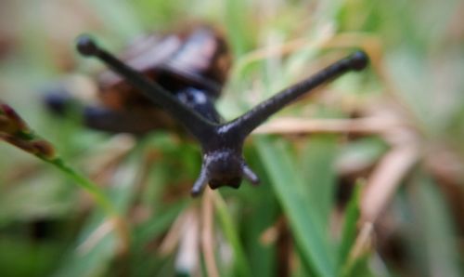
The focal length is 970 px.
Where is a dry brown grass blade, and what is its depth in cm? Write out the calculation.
Pixel: (328, 125)
Edges: (253, 132), (398, 125)
Size in the image = sqrt((398 - 253)**2 + (132 - 125)**2) = 145 px
Physical size ~ 1.0 cm
Distance = focal length * physical size / size in the image = 970 * 1.0 / 145 = 6.7 cm
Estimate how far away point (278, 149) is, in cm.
6.5
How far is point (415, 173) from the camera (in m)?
0.073
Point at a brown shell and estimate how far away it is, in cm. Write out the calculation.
Pixel: (171, 65)
Edges: (100, 88), (227, 47)
Size in the image = sqrt((227 - 100)**2 + (88 - 47)**2) = 133 px
Physical size ~ 1.0 cm
Distance = focal length * physical size / size in the image = 970 * 1.0 / 133 = 7.3 cm
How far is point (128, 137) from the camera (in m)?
0.077
